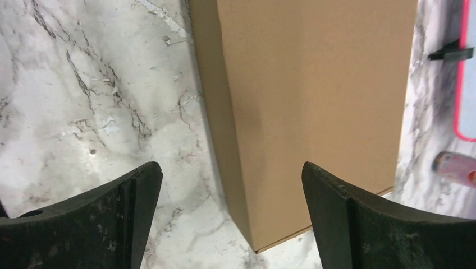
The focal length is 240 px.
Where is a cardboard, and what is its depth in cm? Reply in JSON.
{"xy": [303, 60], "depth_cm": 17.7}
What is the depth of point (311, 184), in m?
0.130
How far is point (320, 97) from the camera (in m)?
0.194
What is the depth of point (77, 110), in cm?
18.6
